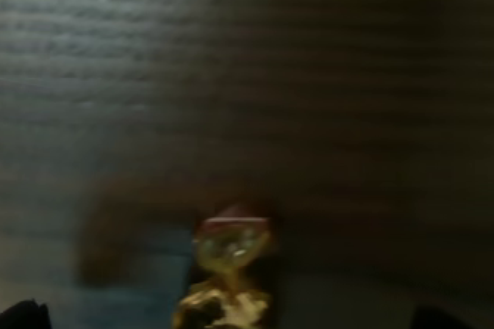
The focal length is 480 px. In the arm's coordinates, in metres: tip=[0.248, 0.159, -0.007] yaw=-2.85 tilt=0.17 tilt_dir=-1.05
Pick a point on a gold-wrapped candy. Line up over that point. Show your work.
Gold-wrapped candy: pixel (233, 316)
Going straight down, the gripper lands at: (236, 306)
Offset right in the picture ≈ -0.001 m
Offset up in the picture ≈ 0.001 m
Picture right, in the arm's axes = (cos(yaw), sin(yaw)) = (cos(-2.85), sin(-2.85)) = (-0.958, -0.287)
Picture up, in the arm's axes = (-sin(yaw), cos(yaw)) = (0.287, -0.958)
Move = offset right × picture right + offset up × picture up = -0.001 × (-0.958, -0.287) + 0.001 × (0.287, -0.958) = (0.001, -0.001) m
Target = tip + move = (0.248, 0.159) + (0.001, -0.001) = (0.249, 0.158) m
Length of the move = √(0.001² + (-0.001)²) = 0.001 m
Lined up already (within 0.02 m)? 0.001 < 0.02, so yes
